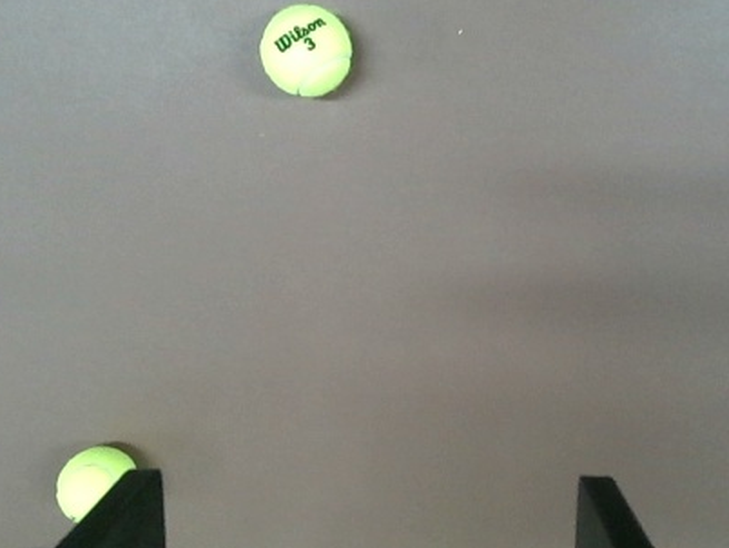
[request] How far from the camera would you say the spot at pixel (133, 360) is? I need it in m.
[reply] Around 0.647 m
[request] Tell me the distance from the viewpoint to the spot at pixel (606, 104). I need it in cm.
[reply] Around 57.0 cm
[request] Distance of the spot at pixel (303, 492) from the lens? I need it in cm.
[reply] Around 67.3 cm
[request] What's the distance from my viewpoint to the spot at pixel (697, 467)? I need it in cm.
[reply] Around 65.0 cm
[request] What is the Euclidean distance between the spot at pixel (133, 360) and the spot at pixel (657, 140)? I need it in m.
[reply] Around 0.497 m
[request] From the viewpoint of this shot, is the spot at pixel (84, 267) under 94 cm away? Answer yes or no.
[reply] Yes
